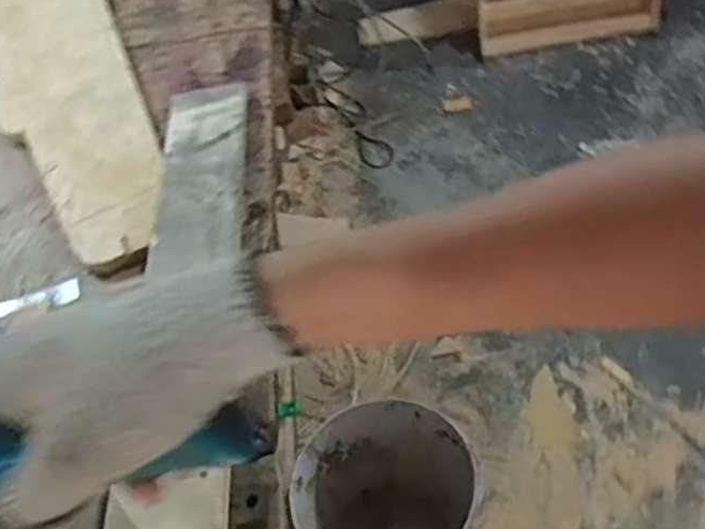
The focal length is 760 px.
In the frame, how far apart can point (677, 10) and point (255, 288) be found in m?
2.105

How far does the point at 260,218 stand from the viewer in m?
0.929

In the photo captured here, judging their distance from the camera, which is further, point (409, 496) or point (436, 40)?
point (436, 40)

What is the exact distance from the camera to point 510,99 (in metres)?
1.973

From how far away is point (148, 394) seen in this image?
276 millimetres

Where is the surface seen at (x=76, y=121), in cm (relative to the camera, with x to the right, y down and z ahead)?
(-36.7, -19.1, 104.0)

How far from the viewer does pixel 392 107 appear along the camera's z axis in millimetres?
2031

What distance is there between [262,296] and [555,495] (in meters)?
1.228

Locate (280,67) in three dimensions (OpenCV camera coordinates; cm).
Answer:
(-18.9, -52.1, 201.0)

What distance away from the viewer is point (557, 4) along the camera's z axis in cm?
202.9

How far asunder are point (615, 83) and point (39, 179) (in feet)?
4.827

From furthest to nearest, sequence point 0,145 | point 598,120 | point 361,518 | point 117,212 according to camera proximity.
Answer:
point 598,120 → point 361,518 → point 0,145 → point 117,212

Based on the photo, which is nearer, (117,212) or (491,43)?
(117,212)

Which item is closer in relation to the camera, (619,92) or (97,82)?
(97,82)

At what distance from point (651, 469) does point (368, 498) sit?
51.2cm

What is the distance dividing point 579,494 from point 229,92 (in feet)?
3.044

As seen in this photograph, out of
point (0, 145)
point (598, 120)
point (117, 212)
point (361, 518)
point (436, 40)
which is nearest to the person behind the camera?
point (117, 212)

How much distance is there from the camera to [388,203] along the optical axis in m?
1.873

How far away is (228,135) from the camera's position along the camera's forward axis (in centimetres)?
96.8

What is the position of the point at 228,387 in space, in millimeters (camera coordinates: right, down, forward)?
(-46, 46, 292)

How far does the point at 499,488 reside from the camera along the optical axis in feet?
4.555

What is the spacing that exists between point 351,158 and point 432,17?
1.614 feet

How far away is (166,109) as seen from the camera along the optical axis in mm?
1041
